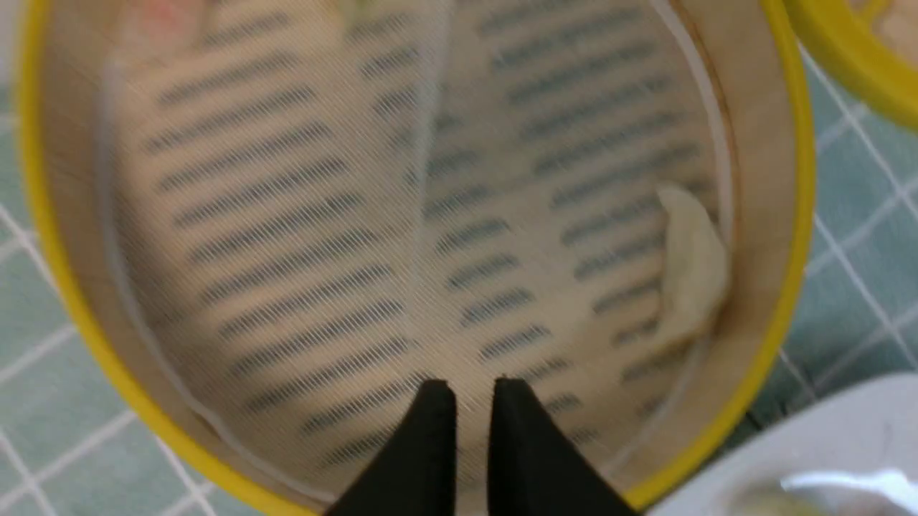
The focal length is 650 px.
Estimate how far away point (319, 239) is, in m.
0.230
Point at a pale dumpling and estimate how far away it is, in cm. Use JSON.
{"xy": [688, 266], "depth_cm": 24.7}
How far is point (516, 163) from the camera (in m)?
0.244
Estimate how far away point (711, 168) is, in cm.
25.2
